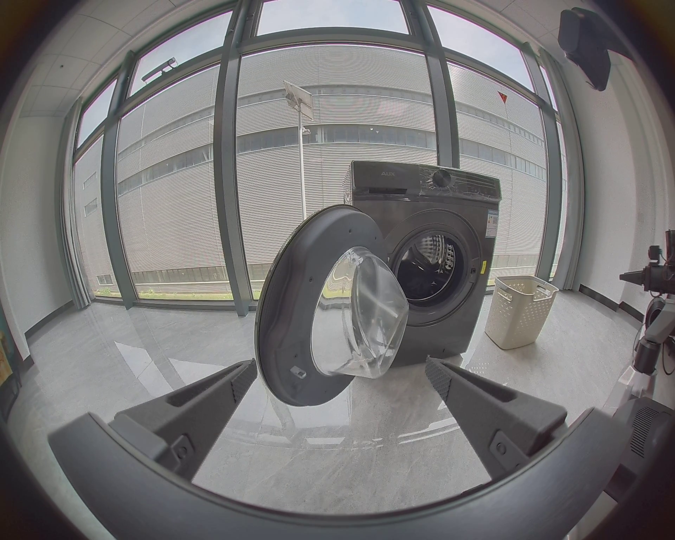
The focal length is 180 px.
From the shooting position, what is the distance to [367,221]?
1.286ft

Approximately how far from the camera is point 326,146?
1.048 metres

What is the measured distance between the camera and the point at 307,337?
0.280 m

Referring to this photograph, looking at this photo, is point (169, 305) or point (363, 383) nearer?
point (363, 383)

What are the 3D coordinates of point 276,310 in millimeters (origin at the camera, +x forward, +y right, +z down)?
(240, -82, 56)

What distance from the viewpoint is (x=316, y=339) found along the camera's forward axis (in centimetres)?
29.5

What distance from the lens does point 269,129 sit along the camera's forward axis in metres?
0.992

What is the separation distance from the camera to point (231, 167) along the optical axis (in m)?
1.014

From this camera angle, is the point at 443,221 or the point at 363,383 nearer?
the point at 443,221

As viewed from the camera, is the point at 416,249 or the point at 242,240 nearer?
the point at 416,249

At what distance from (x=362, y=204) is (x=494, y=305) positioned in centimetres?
95.2

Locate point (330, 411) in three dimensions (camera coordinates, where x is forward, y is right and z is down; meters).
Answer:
(0.585, -0.021, 0.534)

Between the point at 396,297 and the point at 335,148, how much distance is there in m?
1.070

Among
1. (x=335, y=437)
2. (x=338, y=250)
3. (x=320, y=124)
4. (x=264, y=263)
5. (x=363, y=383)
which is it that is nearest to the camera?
(x=338, y=250)

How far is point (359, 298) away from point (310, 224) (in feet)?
0.487

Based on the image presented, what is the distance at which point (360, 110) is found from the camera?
0.966 m

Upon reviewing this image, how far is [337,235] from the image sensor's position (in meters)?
0.306

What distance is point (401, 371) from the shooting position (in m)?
0.751

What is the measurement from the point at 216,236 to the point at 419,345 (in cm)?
145.5

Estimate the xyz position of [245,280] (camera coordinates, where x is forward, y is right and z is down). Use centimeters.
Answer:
(126.5, -67.3, 8.1)

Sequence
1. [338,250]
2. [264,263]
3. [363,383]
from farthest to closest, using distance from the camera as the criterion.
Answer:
[264,263] > [363,383] > [338,250]

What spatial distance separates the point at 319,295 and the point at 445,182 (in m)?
0.548

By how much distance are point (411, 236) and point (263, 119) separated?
123.0 centimetres
